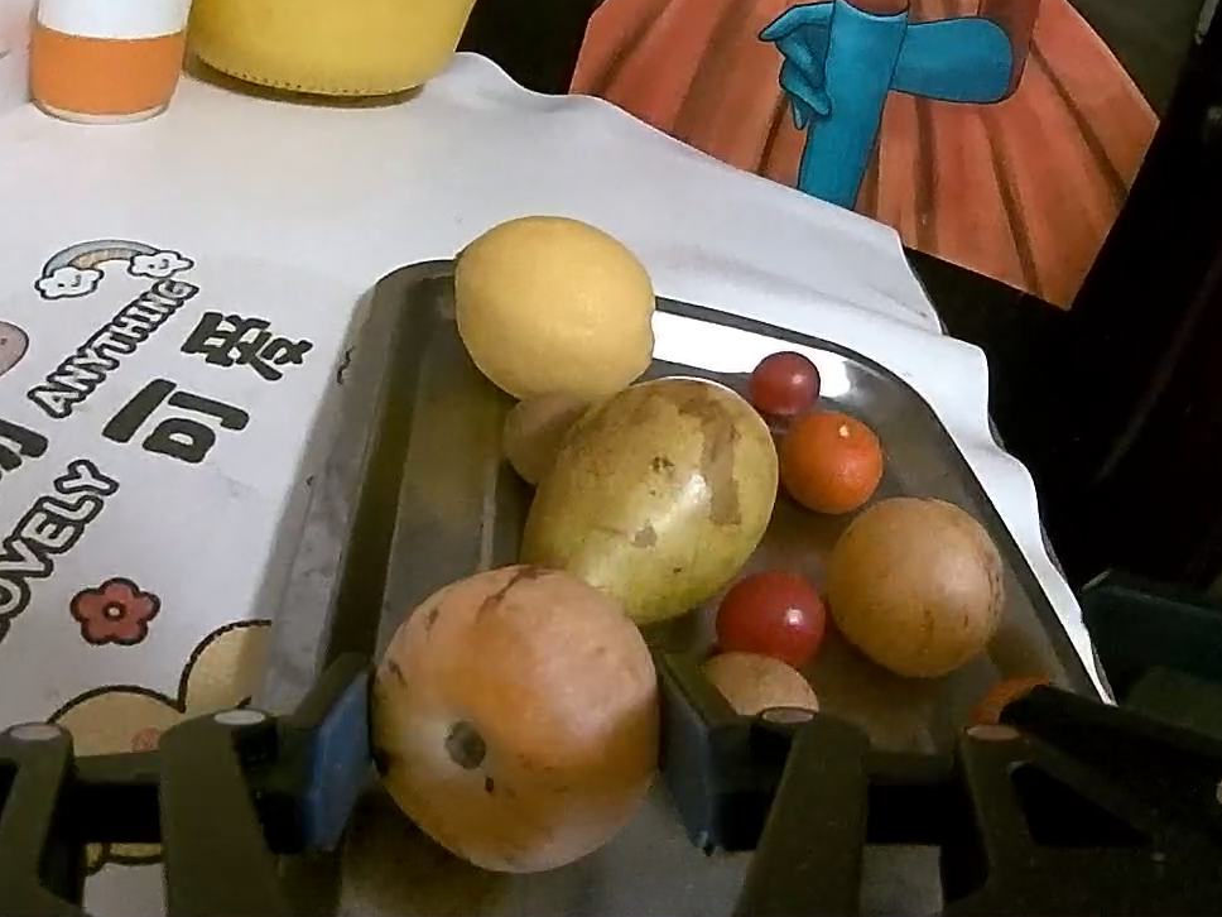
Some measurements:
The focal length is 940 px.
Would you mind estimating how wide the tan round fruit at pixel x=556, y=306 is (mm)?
58
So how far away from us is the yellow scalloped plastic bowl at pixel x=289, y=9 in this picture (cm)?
43.6
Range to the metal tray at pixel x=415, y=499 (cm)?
23.9
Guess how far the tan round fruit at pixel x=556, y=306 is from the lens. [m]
0.264
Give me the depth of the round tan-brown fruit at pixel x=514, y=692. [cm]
13.1
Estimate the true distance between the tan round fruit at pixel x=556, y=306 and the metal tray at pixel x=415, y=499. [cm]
6.9
